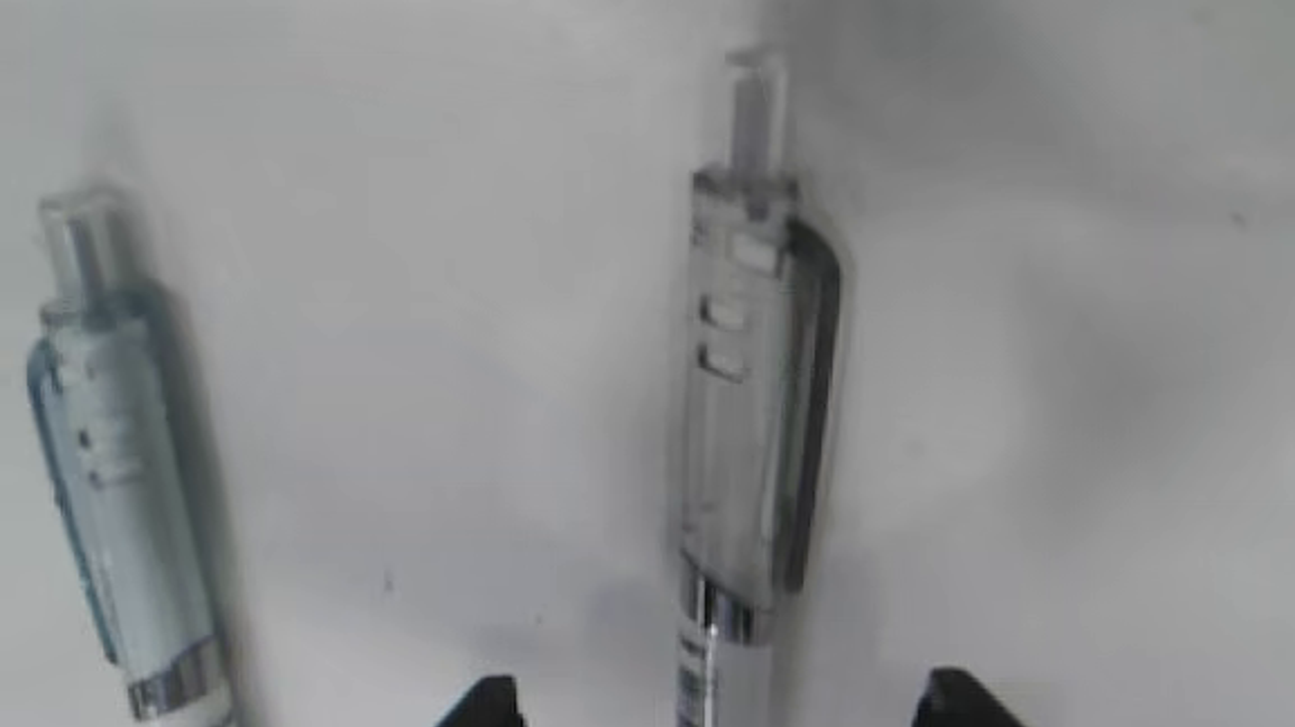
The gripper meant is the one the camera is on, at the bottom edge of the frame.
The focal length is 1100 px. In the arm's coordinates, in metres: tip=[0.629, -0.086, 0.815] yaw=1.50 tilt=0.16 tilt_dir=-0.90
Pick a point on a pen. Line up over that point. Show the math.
Pen: pixel (739, 654)
Spot straight below the gripper: (721, 644)
Offset right in the image ~ 0.003 m
Offset up in the image ~ -0.001 m
Image right, in the arm's axes = (cos(yaw), sin(yaw)) = (cos(1.50), sin(1.50)) = (0.071, 0.997)
Image up, in the arm's axes = (-sin(yaw), cos(yaw)) = (-0.997, 0.071)
Move = offset right * image right + offset up * image up = 0.003 * (0.071, 0.997) + (-0.001) * (-0.997, 0.071) = (0.001, 0.003) m
Target = tip + move = (0.629, -0.086) + (0.001, 0.003) = (0.630, -0.083) m
Distance to move = sqrt(0.001**2 + 0.003**2) = 0.003 m
Lined up before the move (within 0.02 m)? 0.003 < 0.02, so yes
